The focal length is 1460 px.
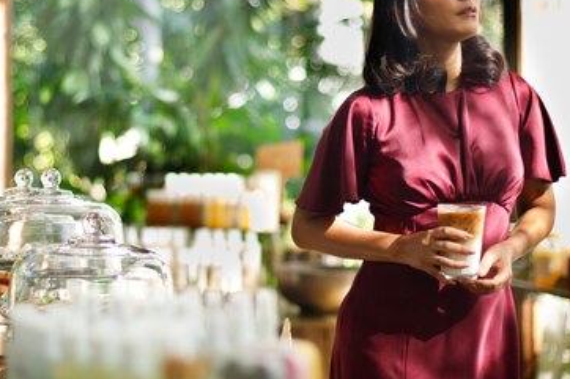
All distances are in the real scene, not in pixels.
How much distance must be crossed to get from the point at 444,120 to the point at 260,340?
120 centimetres

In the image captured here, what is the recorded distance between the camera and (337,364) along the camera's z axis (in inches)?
98.1

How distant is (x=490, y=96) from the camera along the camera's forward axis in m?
2.45

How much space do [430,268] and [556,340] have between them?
411 cm

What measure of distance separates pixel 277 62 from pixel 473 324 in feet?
13.6

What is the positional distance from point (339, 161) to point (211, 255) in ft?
11.7

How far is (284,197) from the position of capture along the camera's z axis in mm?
6390

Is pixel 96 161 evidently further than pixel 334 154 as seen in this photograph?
Yes

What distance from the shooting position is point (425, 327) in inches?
93.9

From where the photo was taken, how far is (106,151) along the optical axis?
20.8ft

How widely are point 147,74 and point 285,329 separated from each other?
13.7ft

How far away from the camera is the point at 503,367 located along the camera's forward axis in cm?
240

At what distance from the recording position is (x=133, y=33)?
6.35 meters

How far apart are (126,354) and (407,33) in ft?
4.39

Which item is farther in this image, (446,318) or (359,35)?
(359,35)

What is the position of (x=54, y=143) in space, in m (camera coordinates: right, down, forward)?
(-1.00, -0.20, 6.29)

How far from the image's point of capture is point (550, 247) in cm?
616

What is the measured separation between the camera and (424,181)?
238cm

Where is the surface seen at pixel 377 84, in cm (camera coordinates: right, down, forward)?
(15, -18, 244)

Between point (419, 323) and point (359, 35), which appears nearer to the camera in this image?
point (419, 323)

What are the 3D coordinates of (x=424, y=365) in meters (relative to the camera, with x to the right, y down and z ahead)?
(0.23, 0.29, 2.37)
